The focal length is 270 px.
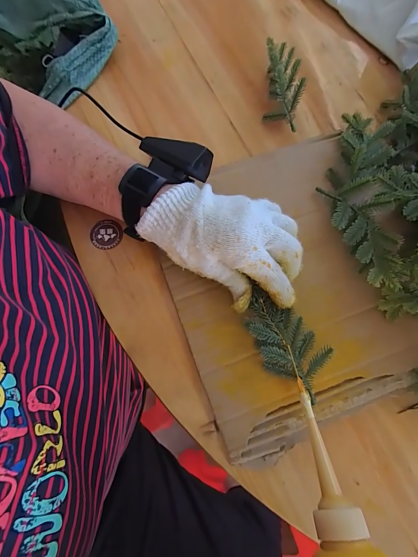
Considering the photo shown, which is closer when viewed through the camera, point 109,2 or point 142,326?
point 142,326

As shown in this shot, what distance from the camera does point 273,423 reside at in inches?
9.60

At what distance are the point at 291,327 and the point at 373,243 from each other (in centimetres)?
11.1

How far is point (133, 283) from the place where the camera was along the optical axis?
11.30 inches

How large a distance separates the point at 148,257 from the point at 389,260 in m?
0.231

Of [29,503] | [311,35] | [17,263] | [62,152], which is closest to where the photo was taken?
[29,503]

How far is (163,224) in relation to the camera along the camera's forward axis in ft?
0.745

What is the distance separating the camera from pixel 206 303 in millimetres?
271

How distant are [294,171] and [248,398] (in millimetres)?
244

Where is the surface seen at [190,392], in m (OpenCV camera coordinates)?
(-0.017, 0.108, 0.258)

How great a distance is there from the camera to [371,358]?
254mm

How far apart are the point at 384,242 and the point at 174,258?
0.193 m

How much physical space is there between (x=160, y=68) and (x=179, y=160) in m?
0.200

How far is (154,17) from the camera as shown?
376 mm

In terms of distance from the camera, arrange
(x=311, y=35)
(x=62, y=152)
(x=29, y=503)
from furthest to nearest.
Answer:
(x=311, y=35)
(x=62, y=152)
(x=29, y=503)

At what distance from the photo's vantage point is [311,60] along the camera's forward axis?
352 mm

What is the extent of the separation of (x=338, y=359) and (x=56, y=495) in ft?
0.827

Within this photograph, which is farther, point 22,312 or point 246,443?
point 246,443

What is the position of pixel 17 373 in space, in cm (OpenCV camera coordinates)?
(-13.8, 6.9, 19.9)

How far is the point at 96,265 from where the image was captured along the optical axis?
293 millimetres

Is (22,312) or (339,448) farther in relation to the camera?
(339,448)

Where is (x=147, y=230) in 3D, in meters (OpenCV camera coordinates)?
(-0.053, -0.041, 0.238)

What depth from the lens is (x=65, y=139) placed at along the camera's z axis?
257mm
